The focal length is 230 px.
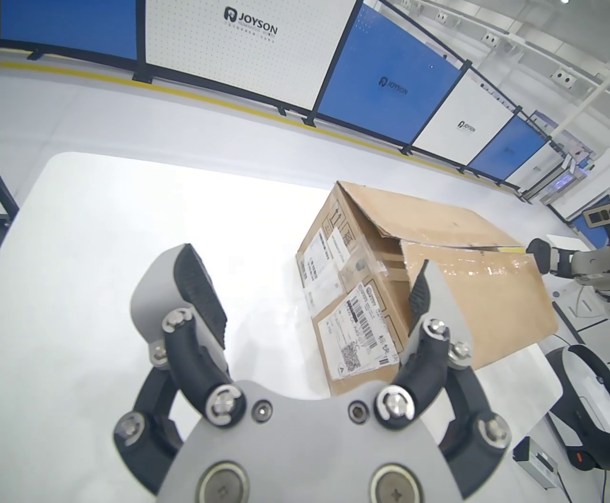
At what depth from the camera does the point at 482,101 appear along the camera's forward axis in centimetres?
266.9

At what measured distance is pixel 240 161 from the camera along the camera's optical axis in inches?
61.63

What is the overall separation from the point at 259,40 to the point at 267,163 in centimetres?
101.8

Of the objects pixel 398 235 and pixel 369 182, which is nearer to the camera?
pixel 398 235

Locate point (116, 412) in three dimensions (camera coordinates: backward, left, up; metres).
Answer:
(-0.203, 0.187, -0.155)

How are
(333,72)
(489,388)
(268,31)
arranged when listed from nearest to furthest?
(489,388) < (268,31) < (333,72)

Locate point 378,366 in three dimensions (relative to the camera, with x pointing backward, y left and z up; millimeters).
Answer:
(-216, -64, -111)

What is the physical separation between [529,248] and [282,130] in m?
2.153

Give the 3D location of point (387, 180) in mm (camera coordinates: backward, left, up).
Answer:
(-2316, -766, 719)

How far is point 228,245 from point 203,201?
0.102m

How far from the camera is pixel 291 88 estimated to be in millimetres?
2075

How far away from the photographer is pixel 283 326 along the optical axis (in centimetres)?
32.1

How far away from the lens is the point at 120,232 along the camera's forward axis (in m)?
0.307

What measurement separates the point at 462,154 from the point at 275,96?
290.5 cm

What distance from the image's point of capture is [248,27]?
1.631 metres

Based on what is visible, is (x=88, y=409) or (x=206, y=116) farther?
(x=206, y=116)

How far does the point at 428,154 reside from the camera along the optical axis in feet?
10.583

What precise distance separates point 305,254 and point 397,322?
0.655 ft

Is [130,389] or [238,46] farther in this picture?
[238,46]

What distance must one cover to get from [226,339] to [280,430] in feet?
0.844

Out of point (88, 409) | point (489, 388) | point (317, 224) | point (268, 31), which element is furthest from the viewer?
point (268, 31)

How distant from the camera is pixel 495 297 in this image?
0.814 ft

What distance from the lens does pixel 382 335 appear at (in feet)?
0.702
